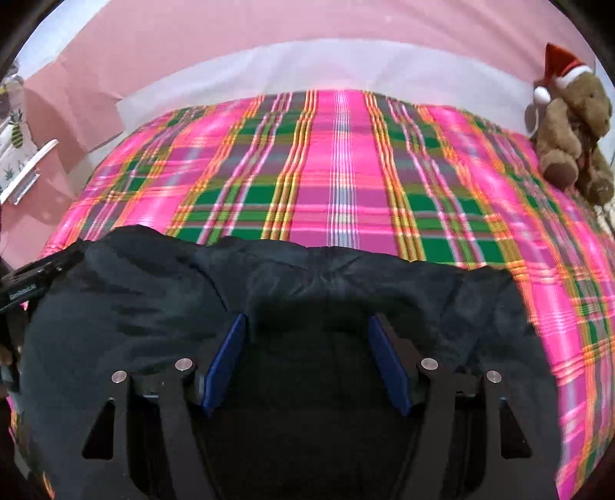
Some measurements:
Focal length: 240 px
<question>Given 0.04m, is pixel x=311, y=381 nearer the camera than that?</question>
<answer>No</answer>
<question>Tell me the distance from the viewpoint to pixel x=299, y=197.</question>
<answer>About 28.2cm.</answer>
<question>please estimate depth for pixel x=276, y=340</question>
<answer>Depth: 11.8cm.</answer>
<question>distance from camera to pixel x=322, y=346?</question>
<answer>Pixel x=322, y=346 sits about 11.5cm away.</answer>
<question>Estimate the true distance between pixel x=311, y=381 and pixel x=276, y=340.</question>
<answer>I get 2.9cm.</answer>
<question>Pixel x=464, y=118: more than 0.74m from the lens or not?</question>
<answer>No</answer>
